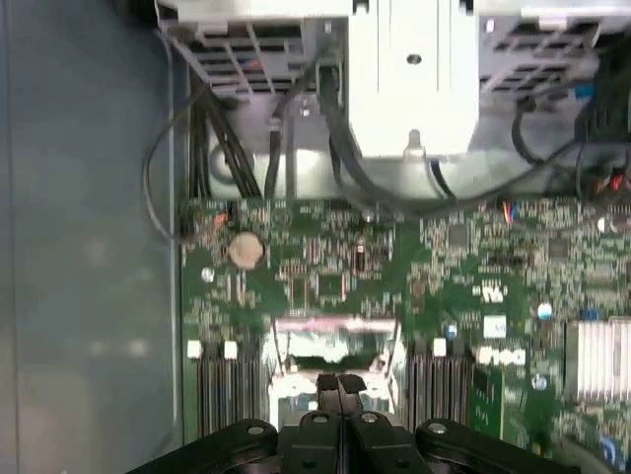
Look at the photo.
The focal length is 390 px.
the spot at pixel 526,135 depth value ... 9 inches.
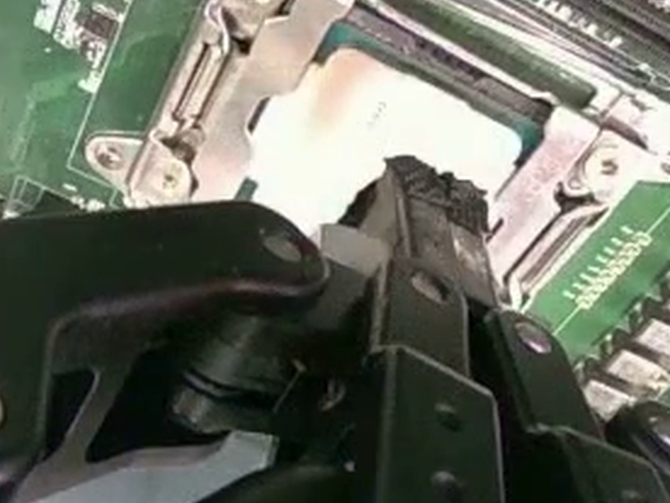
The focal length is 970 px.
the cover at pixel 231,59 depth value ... 7 inches.
